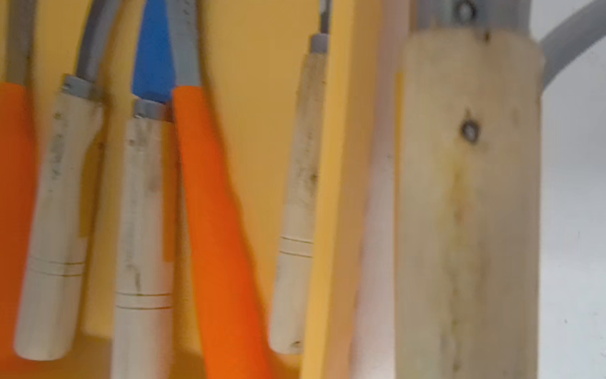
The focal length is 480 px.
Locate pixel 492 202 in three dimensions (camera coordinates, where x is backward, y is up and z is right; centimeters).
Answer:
(-5.9, -0.1, 2.5)

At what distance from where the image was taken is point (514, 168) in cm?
5.9

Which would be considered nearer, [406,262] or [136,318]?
[406,262]

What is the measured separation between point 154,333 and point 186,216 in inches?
2.13

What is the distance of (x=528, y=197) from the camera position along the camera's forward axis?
0.195 ft

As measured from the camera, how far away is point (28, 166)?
299 millimetres

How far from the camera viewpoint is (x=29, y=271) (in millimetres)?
277

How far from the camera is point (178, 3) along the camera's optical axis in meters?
0.25

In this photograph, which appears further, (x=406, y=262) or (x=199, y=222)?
(x=199, y=222)

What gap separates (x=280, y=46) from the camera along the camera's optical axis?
24.0cm

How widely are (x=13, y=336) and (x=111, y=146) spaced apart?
0.11 metres

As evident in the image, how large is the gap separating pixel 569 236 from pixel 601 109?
51mm

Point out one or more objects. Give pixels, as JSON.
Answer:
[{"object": "pale-handled sickle", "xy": [462, 267]}, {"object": "yellow tray", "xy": [337, 237]}]

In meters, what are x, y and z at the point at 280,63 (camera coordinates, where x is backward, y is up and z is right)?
(-0.240, 0.053, -0.007)

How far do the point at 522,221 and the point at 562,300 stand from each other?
157 millimetres

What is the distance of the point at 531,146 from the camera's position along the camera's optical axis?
0.199 ft

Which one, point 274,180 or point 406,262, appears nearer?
point 406,262

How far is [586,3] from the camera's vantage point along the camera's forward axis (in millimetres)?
190
